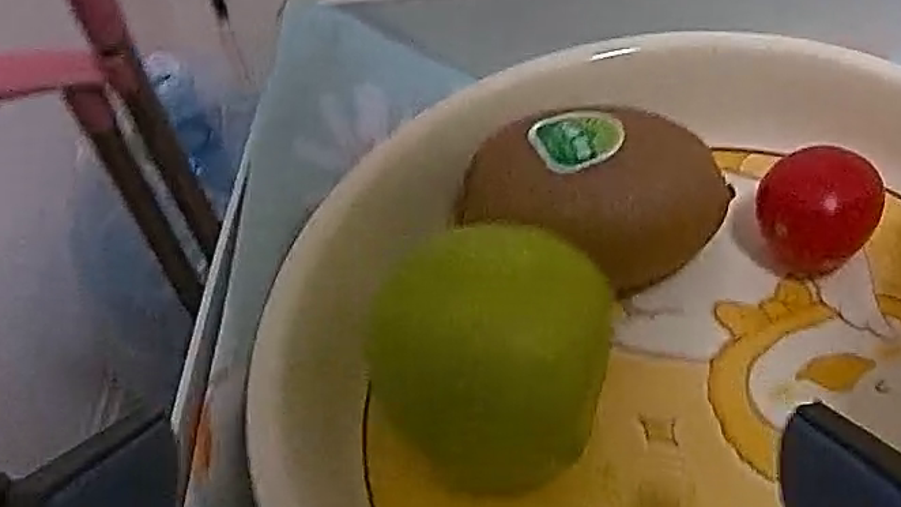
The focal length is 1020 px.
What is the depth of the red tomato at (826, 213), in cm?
25.5
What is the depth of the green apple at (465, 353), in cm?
20.0
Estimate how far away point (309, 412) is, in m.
0.211
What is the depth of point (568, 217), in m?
0.227
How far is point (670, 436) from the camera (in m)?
0.220
